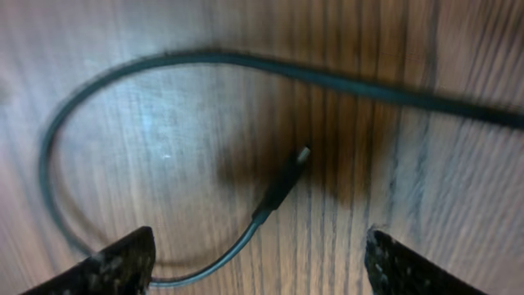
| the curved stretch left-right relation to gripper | Right |
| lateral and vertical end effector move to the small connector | 1 cm to the right, then 0 cm up |
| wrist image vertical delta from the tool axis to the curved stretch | 5 cm up |
